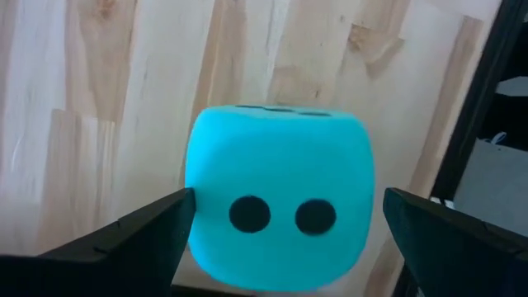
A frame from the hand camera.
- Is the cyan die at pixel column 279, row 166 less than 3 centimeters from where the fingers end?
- yes
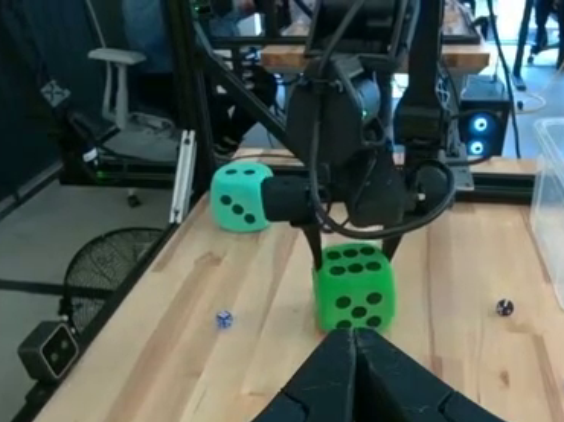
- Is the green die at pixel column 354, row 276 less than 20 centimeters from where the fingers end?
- no
